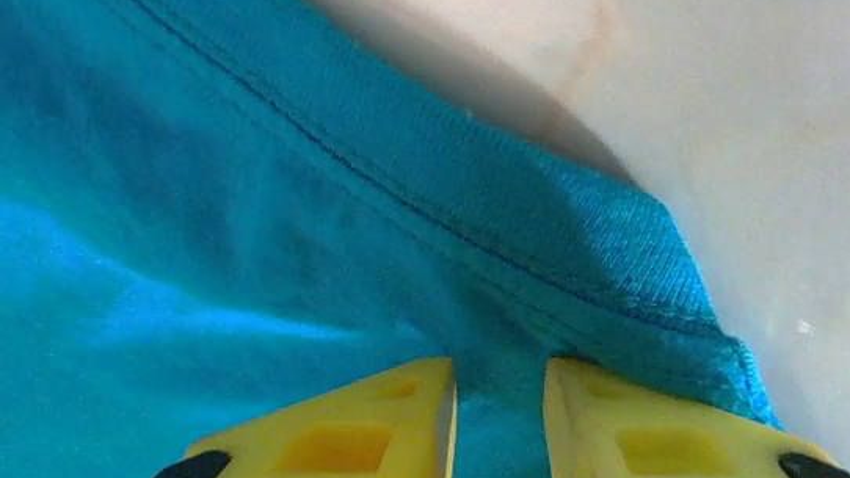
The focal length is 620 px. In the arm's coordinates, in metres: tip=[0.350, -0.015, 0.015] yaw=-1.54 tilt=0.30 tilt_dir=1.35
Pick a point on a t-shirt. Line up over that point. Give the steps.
T-shirt: at (248, 221)
Where the gripper would land: (507, 387)
Offset right in the image ≈ -0.035 m
Offset up in the image ≈ 0.027 m
Image right, in the arm's axes = (cos(yaw), sin(yaw)) = (cos(-1.54), sin(-1.54)) = (0.031, -1.000)
Image up, in the arm's axes = (-sin(yaw), cos(yaw)) = (1.000, 0.031)
Move = offset right × image right + offset up × image up = -0.035 × (0.031, -1.000) + 0.027 × (1.000, 0.031) = (0.026, 0.036) m
Goal = tip + move = (0.350, -0.015) + (0.026, 0.036) = (0.376, 0.021) m
Length of the move = √(0.026² + 0.036²) = 0.044 m
Lined up before moving (within 0.02 m)? 0.044 ≥ 0.02, so no
